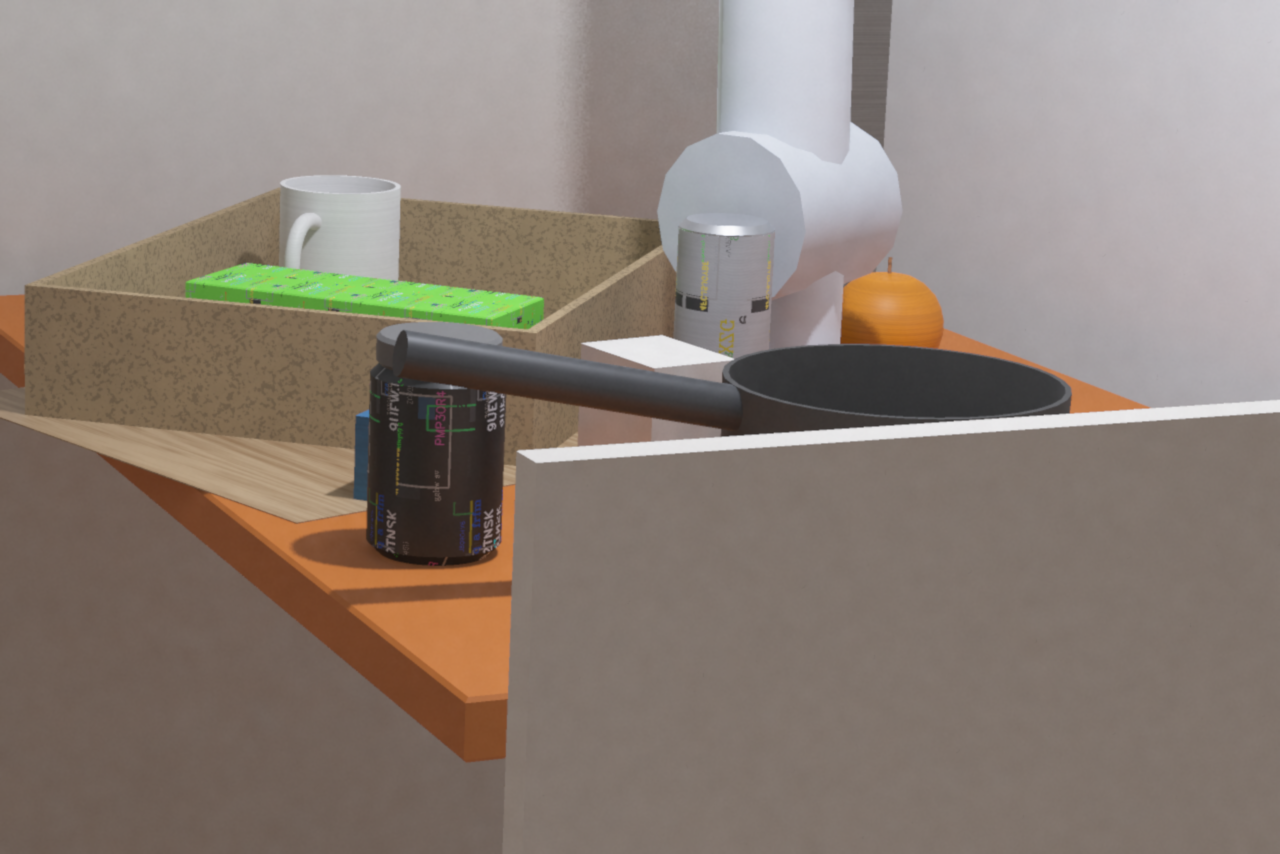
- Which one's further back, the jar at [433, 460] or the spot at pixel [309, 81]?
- the spot at pixel [309, 81]
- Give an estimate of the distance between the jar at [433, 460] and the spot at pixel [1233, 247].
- 0.71 m
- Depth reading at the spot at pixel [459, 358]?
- 1.46 m
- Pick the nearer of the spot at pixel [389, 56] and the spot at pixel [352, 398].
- the spot at pixel [352, 398]
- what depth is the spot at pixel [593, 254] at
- 2.11 m
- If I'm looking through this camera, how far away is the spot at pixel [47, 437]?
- 2.23 m
